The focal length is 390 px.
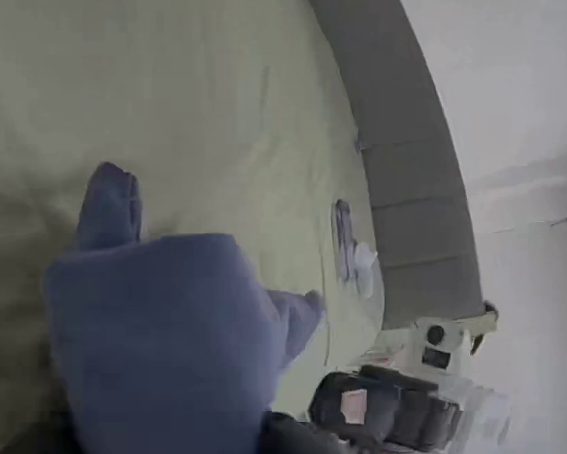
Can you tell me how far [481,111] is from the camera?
2634 millimetres

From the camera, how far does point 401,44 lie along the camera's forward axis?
1104 mm

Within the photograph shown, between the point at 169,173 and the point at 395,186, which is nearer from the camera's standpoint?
the point at 169,173

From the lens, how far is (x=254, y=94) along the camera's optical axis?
39.8 cm

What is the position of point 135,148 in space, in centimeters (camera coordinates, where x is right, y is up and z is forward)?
(-7.2, 4.0, 18.3)

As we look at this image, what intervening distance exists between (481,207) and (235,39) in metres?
5.32

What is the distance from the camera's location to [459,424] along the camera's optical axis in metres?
0.23

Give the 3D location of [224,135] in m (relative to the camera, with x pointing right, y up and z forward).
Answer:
(-0.044, 0.071, 0.300)

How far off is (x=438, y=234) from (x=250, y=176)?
806 millimetres

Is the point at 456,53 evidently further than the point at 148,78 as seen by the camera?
Yes

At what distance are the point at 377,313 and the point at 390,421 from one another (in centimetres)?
76.7

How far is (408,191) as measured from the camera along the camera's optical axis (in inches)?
41.00

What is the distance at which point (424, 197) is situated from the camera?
1.03 metres

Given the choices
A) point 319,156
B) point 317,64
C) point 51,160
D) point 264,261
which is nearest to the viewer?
point 51,160

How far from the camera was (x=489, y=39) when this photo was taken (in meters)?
1.78

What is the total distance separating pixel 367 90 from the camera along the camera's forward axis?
110.6 cm

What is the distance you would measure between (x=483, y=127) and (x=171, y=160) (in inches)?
129.56

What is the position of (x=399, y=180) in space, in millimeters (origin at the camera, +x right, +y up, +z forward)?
(318, 123, 1050)

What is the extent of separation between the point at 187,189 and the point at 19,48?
0.13 m

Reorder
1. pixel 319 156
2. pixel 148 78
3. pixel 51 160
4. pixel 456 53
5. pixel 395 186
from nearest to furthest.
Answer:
pixel 51 160, pixel 148 78, pixel 319 156, pixel 395 186, pixel 456 53

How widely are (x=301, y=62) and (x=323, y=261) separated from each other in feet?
1.23

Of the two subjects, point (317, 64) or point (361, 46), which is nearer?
point (317, 64)

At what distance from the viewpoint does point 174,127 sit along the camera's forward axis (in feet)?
0.75
